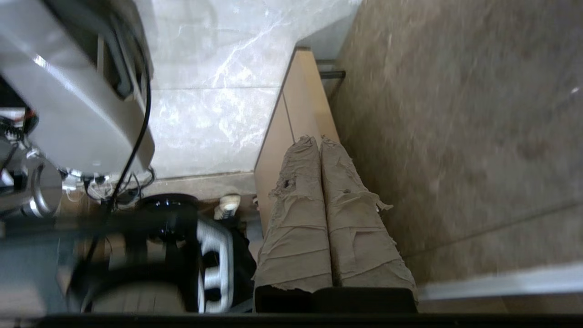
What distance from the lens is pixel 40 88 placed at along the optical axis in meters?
0.396

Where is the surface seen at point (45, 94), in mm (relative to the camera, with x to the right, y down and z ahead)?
(-347, -98, 408)

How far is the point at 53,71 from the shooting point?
1.237ft

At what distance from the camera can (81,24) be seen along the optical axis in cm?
37.1

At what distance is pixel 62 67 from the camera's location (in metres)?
0.381

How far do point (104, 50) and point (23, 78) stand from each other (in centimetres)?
10.2

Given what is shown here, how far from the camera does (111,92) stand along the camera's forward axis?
0.462 metres

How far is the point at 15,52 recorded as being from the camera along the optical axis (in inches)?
13.37

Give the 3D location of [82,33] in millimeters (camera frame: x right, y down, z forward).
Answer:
(-275, -171, 381)

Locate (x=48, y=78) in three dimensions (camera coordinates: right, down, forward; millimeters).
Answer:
(-321, -114, 383)

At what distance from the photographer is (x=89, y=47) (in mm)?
398

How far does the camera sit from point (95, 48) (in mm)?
406

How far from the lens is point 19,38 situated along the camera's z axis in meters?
0.329
